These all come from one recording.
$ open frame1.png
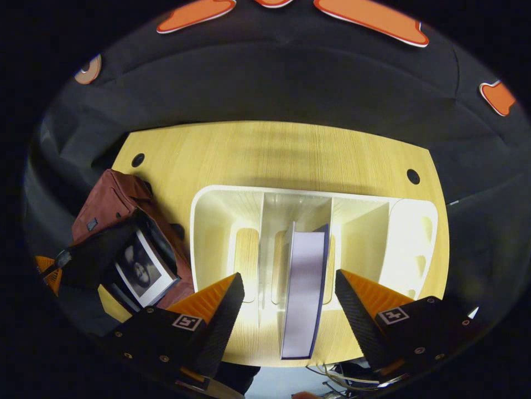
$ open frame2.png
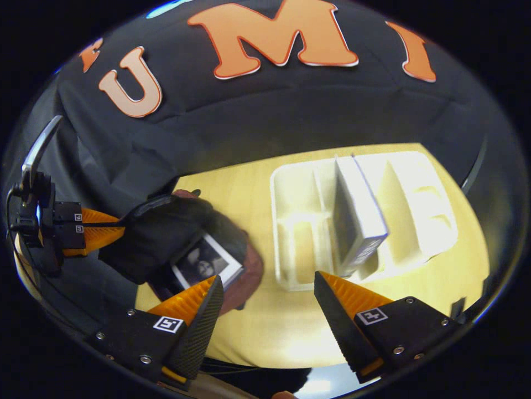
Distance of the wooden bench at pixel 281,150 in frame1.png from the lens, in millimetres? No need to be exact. About 431 mm.
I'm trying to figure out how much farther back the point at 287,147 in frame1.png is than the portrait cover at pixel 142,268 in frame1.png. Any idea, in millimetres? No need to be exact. 133 mm behind.
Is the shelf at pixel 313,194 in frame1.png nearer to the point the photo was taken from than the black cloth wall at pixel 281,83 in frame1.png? yes
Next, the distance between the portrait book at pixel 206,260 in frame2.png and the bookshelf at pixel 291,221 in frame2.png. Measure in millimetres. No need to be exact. About 242 mm, straight-line.
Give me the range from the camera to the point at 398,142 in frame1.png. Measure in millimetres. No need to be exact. Estimated at 414 mm.
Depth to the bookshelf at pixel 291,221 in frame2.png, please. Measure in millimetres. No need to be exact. Approximately 452 mm.
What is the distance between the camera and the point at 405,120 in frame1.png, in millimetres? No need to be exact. About 288 mm from the camera.
